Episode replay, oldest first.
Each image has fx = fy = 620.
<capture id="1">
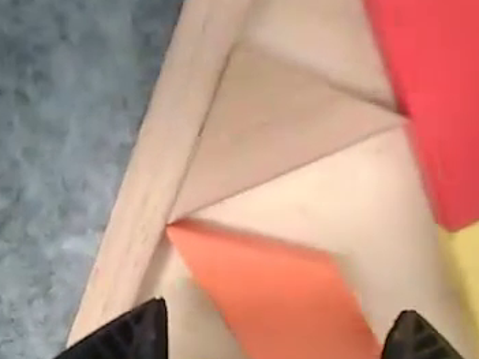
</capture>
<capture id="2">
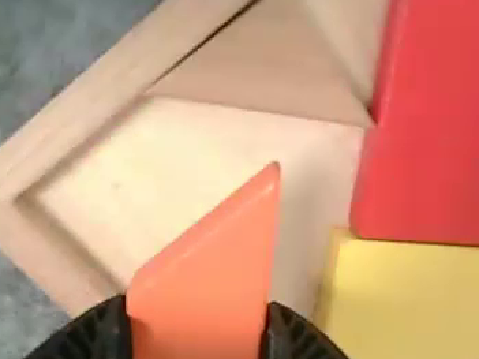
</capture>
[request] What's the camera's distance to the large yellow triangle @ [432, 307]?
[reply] 147 mm
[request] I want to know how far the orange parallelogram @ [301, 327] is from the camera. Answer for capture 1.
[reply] 127 mm
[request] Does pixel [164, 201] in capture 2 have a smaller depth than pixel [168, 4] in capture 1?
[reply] no
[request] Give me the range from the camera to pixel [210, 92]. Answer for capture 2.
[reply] 130 mm
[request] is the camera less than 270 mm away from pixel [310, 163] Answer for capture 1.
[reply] yes
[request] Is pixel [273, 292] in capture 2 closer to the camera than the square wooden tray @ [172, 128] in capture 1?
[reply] no
